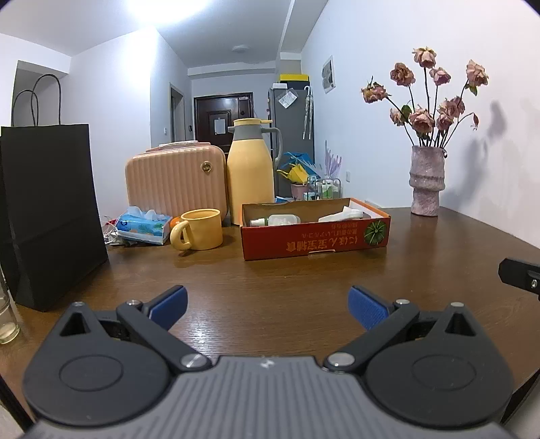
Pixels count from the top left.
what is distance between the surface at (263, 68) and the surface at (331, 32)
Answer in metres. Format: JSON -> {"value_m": 2.586}
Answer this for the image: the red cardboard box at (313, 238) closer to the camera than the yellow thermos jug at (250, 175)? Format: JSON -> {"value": true}
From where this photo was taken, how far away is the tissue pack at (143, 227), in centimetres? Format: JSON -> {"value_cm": 58.0}
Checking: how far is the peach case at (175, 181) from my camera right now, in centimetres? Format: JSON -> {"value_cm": 67.3}
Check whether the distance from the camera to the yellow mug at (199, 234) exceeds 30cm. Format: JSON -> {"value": true}
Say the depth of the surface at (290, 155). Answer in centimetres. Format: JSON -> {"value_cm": 291.2}
